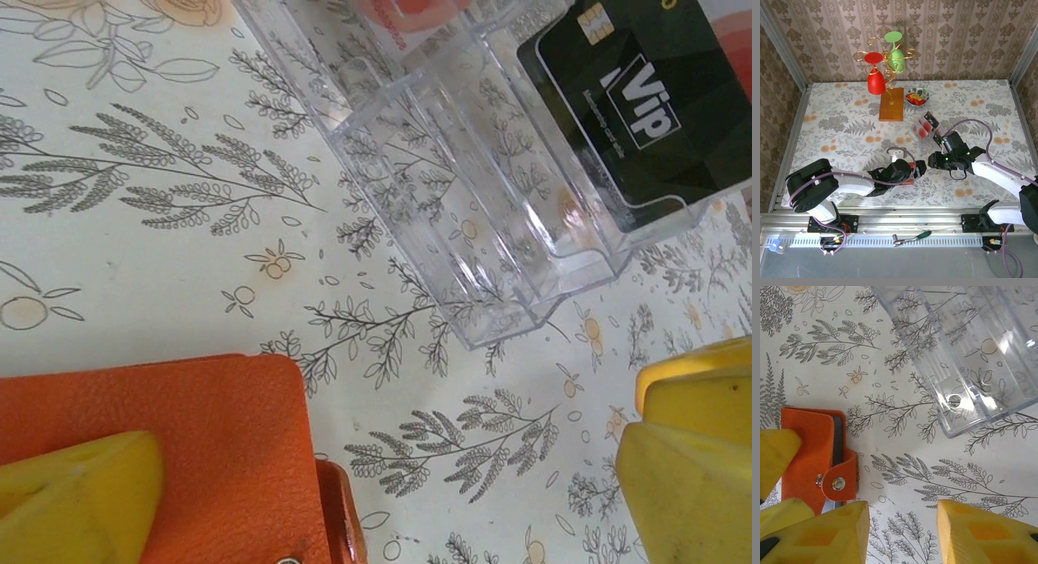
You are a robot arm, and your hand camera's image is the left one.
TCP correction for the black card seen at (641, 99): right 92 millimeters, up 60 millimeters
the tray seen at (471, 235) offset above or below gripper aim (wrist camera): up 2 millimeters
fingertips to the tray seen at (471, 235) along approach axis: 123 millimeters
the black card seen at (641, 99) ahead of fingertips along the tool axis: 106 millimeters
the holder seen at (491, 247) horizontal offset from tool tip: right 49 millimeters
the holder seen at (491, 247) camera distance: 210 millimeters
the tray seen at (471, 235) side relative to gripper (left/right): right
